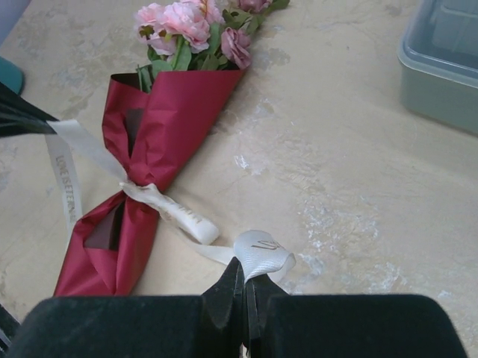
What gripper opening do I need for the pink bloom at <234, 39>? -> Around 3.7 centimeters across.
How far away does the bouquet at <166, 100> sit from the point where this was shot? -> Approximately 39.4 centimeters.
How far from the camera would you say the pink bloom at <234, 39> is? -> 43.2 centimeters from the camera.
